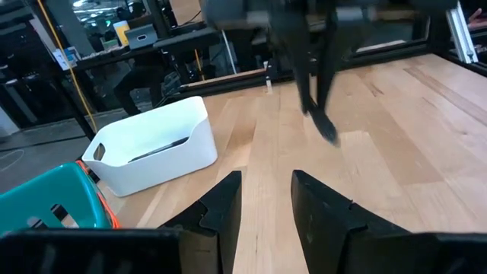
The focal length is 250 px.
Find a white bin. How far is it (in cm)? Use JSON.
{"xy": [141, 133], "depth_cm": 48.0}
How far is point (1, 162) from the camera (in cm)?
316.8
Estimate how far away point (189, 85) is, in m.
0.835
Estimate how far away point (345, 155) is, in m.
0.348
